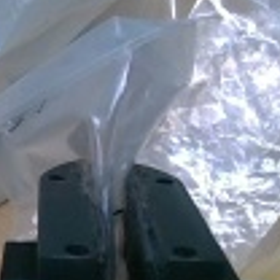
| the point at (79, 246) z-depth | 8.3 cm |
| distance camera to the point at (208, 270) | 7.9 cm |
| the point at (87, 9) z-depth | 19.0 cm |
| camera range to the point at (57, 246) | 8.2 cm |
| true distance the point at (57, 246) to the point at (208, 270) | 2.1 cm |
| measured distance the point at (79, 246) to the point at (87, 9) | 12.2 cm |
